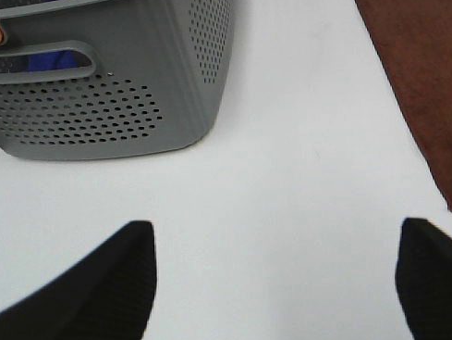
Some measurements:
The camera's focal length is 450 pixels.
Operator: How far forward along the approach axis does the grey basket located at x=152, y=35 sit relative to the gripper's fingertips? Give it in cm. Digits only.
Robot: 26
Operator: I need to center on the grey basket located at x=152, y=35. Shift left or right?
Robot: left
